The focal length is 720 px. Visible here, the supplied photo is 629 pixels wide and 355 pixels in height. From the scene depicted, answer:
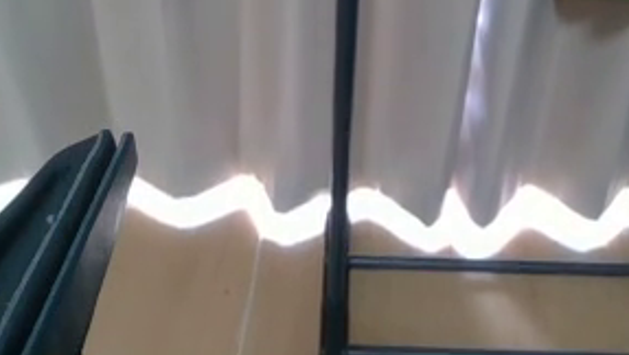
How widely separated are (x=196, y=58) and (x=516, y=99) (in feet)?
1.445

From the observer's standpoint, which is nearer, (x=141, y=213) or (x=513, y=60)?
(x=513, y=60)

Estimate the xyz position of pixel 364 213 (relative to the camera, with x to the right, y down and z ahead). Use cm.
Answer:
(8.2, 5.8, 117.2)

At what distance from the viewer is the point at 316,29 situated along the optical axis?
0.948m

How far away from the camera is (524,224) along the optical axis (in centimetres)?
114.4

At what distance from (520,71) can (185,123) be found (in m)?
0.479

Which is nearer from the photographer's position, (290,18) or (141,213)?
(290,18)

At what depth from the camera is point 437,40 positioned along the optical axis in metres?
0.943

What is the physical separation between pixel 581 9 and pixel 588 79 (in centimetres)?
11.1

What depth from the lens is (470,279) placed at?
1.074 metres

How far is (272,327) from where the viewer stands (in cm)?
102.0

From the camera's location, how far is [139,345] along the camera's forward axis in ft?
3.296

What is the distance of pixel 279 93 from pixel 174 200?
285mm

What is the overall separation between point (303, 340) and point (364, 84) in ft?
1.219

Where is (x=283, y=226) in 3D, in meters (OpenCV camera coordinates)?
(-0.048, 0.077, 1.147)

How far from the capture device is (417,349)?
971 mm

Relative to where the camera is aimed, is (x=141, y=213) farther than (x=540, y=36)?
Yes

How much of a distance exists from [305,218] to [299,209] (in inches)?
0.72

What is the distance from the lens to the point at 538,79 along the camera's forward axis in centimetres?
99.3

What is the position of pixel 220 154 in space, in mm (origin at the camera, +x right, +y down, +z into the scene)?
(-144, -36, 1125)

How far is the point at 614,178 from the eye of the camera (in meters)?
1.089
